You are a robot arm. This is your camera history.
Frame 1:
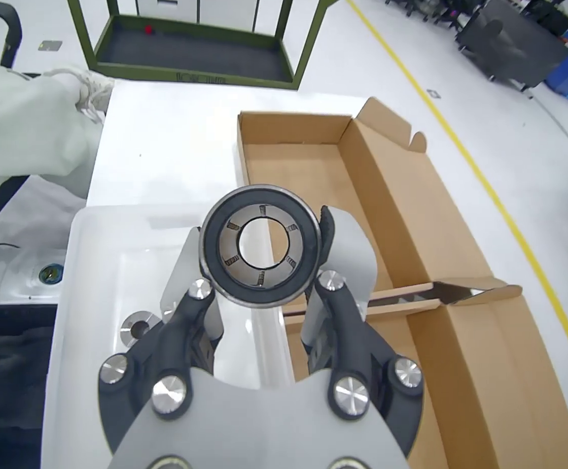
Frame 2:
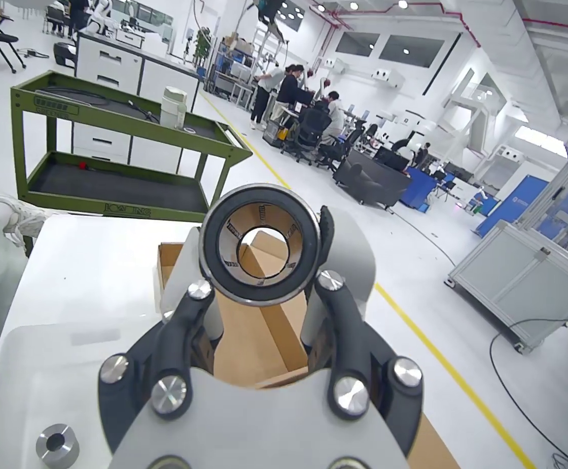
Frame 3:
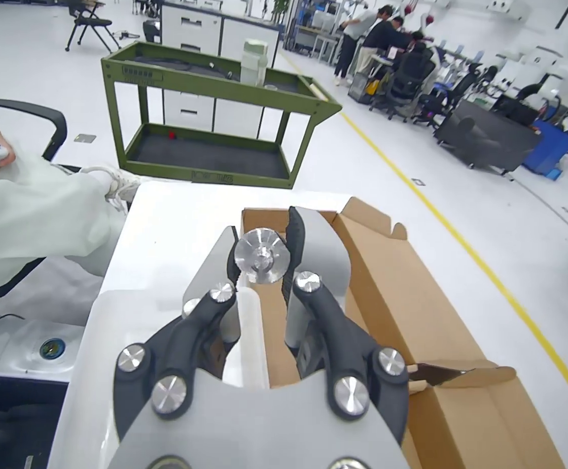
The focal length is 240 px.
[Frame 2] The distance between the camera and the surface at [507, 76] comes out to 19.5 feet.
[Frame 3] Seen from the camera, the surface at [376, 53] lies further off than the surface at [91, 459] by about 11.7 feet.
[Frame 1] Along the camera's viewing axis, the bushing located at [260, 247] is 0.9 feet out.
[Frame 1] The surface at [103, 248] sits 1.0 feet from the camera.
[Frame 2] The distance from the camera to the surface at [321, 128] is 13.7 feet.
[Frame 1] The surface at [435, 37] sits 9.4 feet from the camera.
